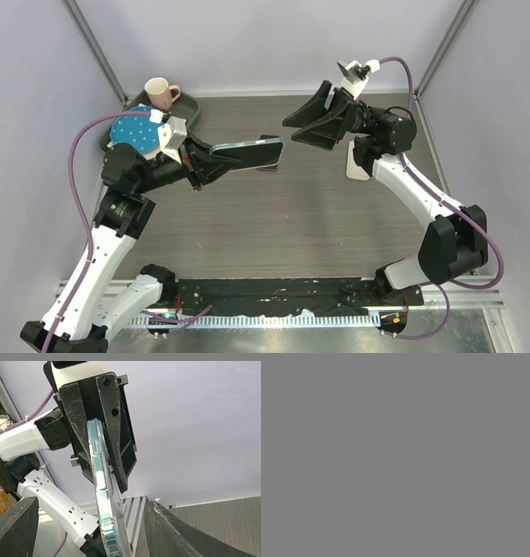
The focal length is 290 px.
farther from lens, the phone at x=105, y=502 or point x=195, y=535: The phone at x=105, y=502.
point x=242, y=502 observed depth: 780 mm.
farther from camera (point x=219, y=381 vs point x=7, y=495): Point x=7, y=495.
